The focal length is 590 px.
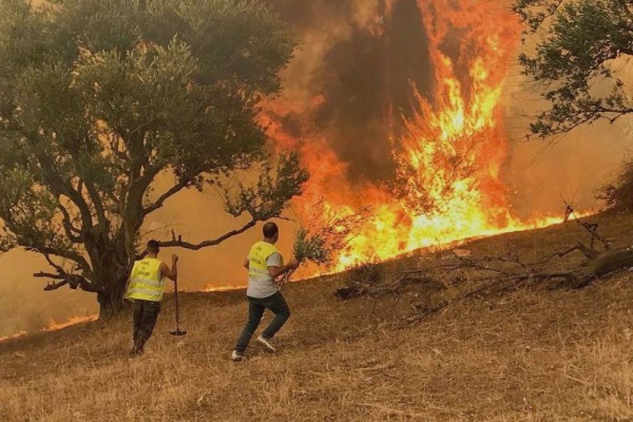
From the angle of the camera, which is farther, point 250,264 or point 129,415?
point 250,264

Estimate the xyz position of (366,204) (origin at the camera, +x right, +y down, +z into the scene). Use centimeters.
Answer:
(254, -36, 3012)

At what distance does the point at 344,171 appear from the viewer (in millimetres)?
30656

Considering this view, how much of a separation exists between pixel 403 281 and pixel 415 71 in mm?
22053

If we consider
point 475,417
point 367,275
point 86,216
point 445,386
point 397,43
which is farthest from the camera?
point 397,43

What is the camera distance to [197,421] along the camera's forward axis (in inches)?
269

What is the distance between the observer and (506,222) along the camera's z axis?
28.7 metres

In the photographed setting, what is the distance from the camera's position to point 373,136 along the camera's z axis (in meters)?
33.2

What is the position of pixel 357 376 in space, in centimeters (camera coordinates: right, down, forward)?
(54, 218, 773)

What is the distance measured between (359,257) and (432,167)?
579cm

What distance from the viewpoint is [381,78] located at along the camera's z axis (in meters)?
34.2

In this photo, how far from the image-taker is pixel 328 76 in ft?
111

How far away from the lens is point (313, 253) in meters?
14.5

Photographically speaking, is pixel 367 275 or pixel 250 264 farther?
pixel 367 275

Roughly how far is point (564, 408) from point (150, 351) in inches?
343

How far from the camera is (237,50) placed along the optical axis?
22.1 metres

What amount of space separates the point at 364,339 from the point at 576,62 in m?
7.59

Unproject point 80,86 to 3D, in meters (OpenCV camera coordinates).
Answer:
(-7.45, -3.93, 18.56)

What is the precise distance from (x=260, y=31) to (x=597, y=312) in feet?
56.2

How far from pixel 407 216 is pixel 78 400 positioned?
2175 centimetres

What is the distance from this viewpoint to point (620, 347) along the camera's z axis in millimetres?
7117

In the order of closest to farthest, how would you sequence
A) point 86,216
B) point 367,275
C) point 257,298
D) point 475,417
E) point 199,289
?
point 475,417, point 257,298, point 367,275, point 86,216, point 199,289

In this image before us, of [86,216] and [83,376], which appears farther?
[86,216]
